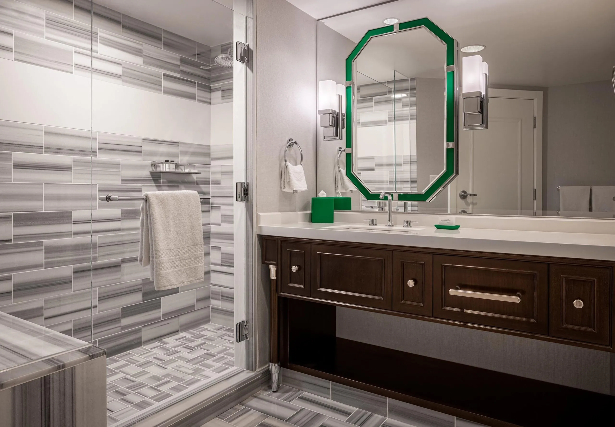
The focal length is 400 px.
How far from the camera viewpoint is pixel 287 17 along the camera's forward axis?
2443mm

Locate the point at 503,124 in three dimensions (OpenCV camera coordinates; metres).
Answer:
(1.01, -0.46, 2.08)

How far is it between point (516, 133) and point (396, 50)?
0.89m

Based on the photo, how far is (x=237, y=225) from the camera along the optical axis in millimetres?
2227

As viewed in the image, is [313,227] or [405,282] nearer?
[405,282]

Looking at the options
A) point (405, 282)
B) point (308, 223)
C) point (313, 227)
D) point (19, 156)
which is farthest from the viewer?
point (308, 223)

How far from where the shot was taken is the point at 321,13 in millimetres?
2602

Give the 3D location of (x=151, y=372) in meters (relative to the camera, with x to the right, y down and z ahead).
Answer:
(-0.83, 0.85, 2.15)

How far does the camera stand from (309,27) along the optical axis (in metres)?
2.63

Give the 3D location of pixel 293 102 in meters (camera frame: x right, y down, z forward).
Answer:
(-0.09, -0.69, 2.49)

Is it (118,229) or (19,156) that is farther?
(118,229)

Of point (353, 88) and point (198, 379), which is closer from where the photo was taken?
point (198, 379)

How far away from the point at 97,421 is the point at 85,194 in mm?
924

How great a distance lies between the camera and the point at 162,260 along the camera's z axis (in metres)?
1.96

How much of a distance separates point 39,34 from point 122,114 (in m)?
0.46

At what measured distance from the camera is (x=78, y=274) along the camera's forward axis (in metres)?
1.51

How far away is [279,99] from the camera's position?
2.38m

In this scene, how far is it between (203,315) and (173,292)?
25 cm

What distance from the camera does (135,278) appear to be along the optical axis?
192 cm

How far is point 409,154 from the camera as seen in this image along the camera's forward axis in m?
2.42

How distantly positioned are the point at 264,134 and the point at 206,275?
85cm

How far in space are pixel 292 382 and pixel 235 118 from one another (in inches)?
59.7

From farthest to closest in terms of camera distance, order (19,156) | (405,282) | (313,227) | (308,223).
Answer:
(308,223) → (313,227) → (405,282) → (19,156)
